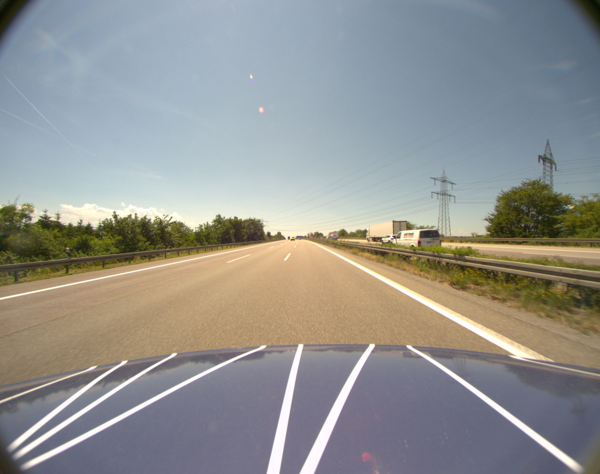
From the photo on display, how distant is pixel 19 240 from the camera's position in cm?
1306

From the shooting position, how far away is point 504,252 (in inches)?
637

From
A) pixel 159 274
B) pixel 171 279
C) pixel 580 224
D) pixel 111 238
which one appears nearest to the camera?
pixel 171 279

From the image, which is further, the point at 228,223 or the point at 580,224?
the point at 228,223

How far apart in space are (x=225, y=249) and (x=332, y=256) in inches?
819

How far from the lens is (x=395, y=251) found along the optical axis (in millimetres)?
11979

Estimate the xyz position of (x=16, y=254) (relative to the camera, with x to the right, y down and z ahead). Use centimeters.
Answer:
(-1758, 96, 1300)

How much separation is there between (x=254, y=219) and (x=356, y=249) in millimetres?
59361

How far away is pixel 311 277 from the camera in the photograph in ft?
27.9

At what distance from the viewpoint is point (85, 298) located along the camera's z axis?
643 cm

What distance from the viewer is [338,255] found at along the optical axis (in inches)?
666

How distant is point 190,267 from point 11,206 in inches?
494

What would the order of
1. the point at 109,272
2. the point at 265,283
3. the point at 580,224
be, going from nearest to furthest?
the point at 265,283, the point at 109,272, the point at 580,224

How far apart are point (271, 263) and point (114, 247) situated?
1561 cm

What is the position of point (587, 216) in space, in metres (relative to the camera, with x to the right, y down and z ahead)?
(28.38, -2.30, 20.85)

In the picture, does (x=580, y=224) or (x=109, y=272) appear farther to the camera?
(x=580, y=224)

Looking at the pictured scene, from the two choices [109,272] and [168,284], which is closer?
[168,284]

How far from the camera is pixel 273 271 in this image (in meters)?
10.1

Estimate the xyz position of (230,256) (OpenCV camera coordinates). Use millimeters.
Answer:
(-6750, 1597, 20103)

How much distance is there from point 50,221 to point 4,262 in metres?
18.1

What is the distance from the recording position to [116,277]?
10388 mm

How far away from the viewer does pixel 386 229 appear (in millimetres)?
41599

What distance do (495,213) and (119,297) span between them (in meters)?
41.0
